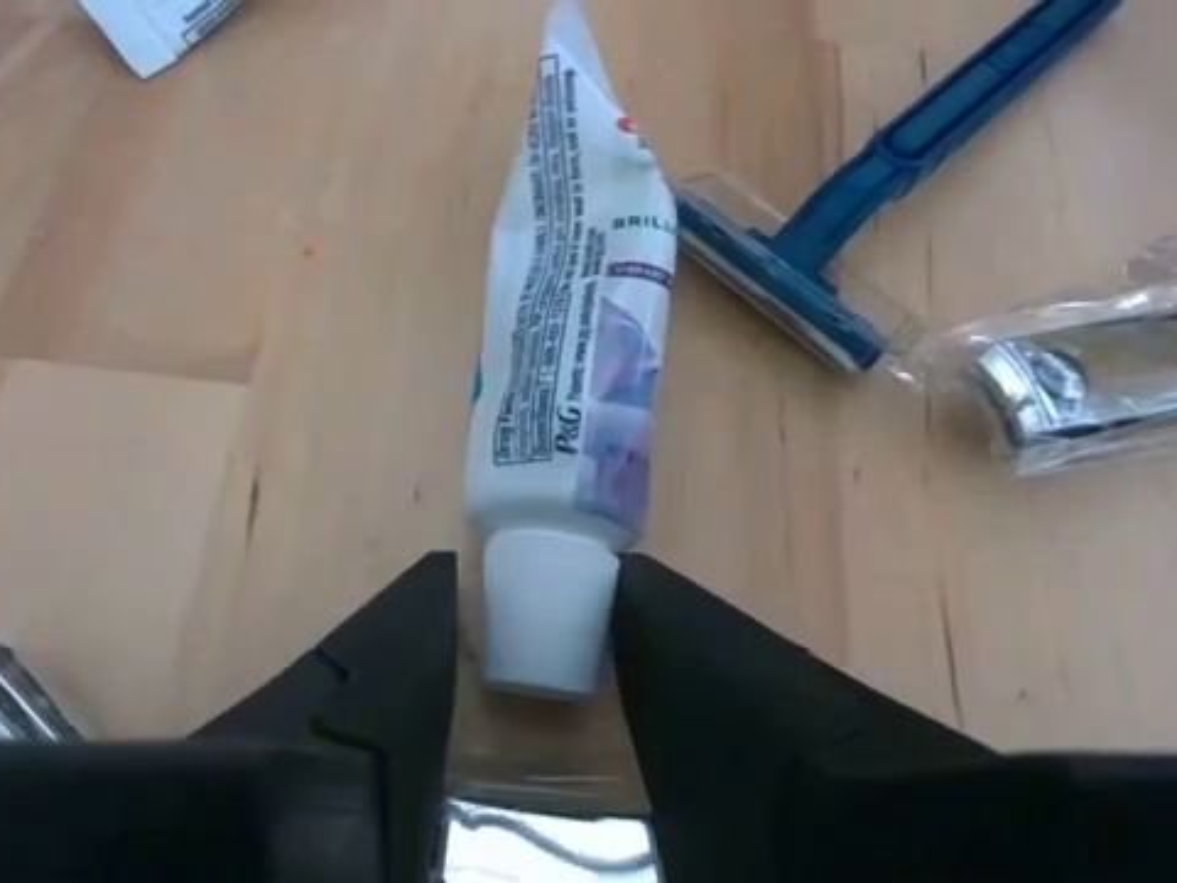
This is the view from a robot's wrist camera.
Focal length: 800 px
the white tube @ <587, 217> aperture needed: 2.4 cm.
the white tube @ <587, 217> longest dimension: 8.4 cm.
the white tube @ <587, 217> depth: 10.7 cm.
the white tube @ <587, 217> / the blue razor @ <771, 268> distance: 3.3 cm.
